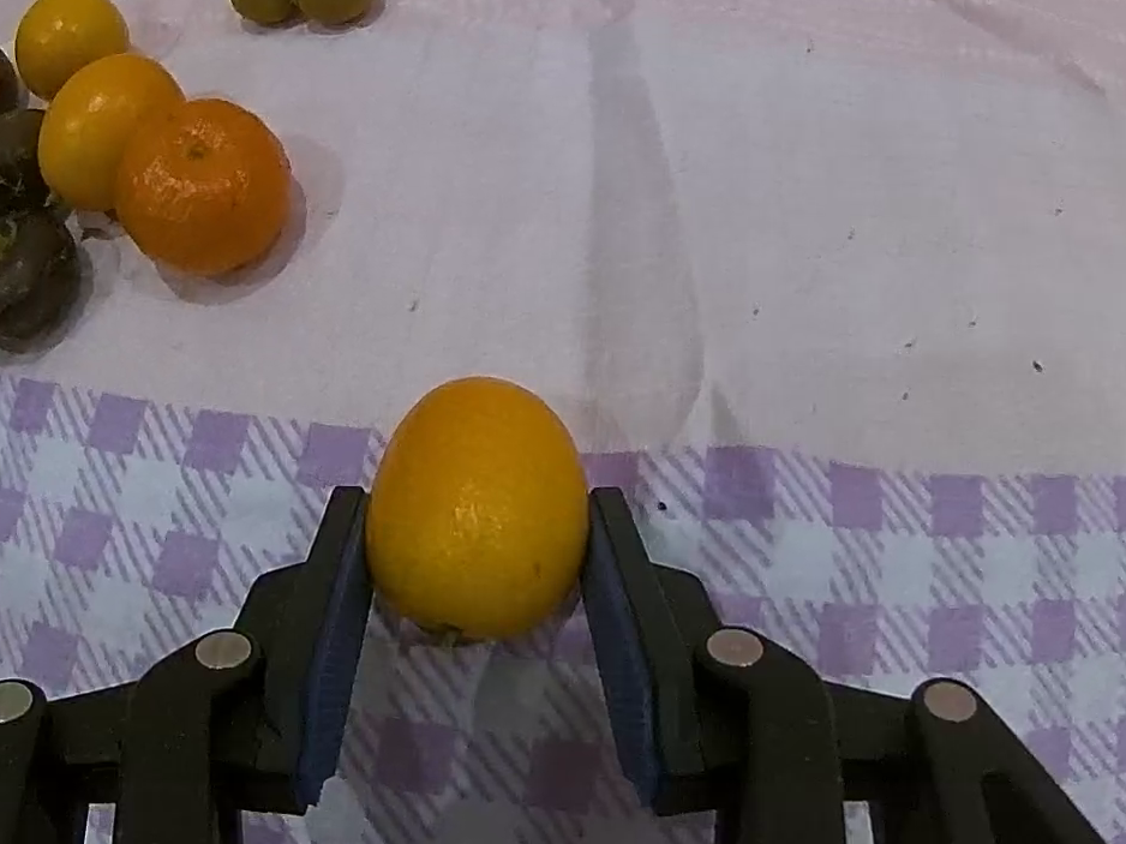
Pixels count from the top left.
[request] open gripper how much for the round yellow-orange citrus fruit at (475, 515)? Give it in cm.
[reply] For the round yellow-orange citrus fruit at (475, 515), the width is 3.3 cm.
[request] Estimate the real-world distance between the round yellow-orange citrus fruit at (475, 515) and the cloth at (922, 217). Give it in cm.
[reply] As the crow flies, the round yellow-orange citrus fruit at (475, 515) to the cloth at (922, 217) is 12.4 cm.
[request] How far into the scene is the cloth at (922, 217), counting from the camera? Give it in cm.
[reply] In camera coordinates, the cloth at (922, 217) has a depth of 14.7 cm.
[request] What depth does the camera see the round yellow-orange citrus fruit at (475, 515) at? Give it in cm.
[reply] In camera coordinates, the round yellow-orange citrus fruit at (475, 515) has a depth of 10.1 cm.
